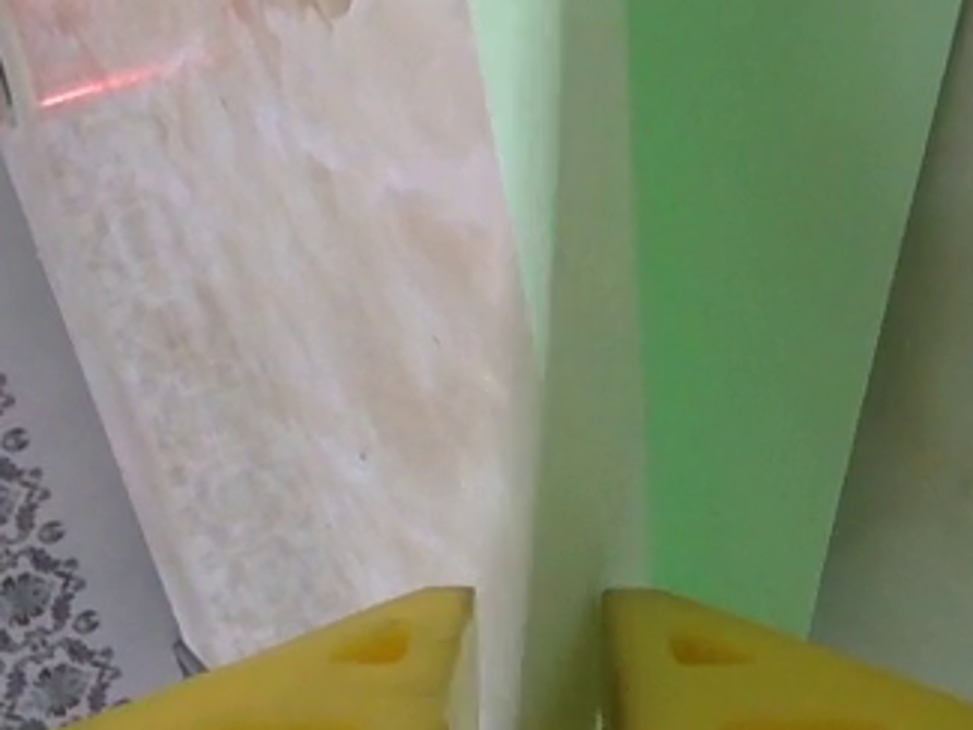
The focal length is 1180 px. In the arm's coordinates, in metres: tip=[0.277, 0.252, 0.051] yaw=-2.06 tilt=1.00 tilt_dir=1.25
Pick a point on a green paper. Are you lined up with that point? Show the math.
Green paper: pixel (773, 160)
Where the gripper would land, going straight down: (895, 441)
Gap right in the picture ≈ -0.016 m
Gap up in the picture ≈ 0.024 m
Picture right, in the arm's axes = (cos(yaw), sin(yaw)) = (cos(-2.06), sin(-2.06)) = (-0.470, -0.883)
Picture up, in the arm's axes = (-sin(yaw), cos(yaw)) = (0.883, -0.470)
Move = gap right × picture right + gap up × picture up = -0.016 × (-0.470, -0.883) + 0.024 × (0.883, -0.470) = (0.029, 0.003) m
New position = tip + move = (0.277, 0.252) + (0.029, 0.003) = (0.306, 0.255) m
Length of the move = √(0.029² + 0.003²) = 0.029 m
Lined up (within 0.02 m)? 0.029 ≥ 0.02, so no
